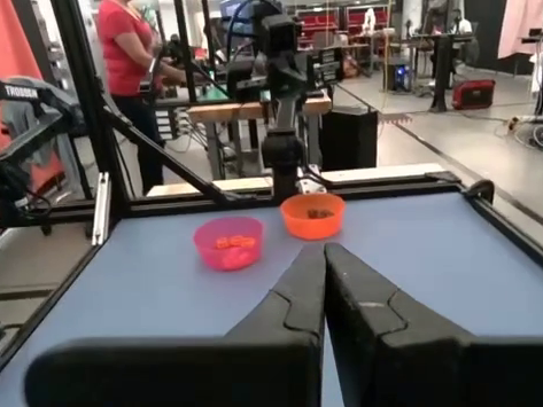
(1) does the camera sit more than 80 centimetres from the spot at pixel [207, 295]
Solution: nope
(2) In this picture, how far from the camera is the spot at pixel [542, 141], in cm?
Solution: 346.6
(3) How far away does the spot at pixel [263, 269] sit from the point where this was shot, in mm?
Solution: 582
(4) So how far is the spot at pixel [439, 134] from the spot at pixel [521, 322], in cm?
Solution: 405.1
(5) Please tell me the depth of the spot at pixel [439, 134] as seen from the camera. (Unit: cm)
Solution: 406.1
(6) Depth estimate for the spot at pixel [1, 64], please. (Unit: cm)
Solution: 263.0
